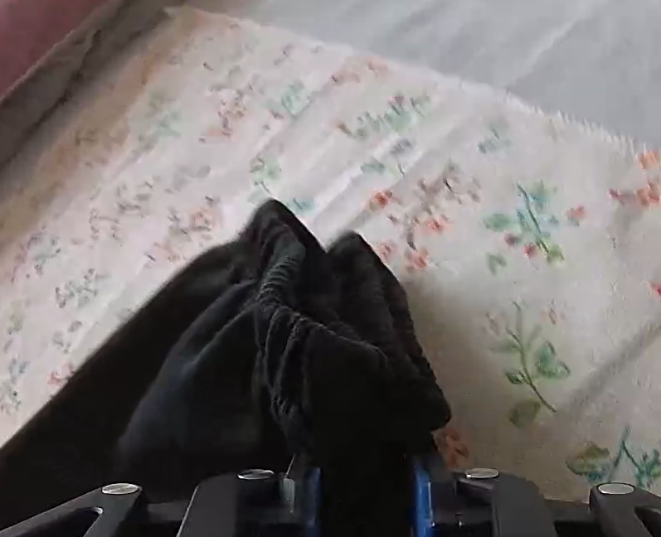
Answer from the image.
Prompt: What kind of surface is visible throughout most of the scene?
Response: A pale fabric with a floral print

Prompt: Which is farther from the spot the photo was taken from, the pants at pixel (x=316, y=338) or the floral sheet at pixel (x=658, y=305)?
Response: the floral sheet

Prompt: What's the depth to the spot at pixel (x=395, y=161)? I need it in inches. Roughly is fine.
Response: 11 in

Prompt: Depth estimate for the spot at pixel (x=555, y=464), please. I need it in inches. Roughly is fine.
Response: 6 in

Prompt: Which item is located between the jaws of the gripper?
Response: The black fabric item

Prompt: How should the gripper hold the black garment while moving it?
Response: Firmly by its gathered fabric

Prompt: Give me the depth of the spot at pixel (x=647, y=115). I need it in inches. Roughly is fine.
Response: 9 in

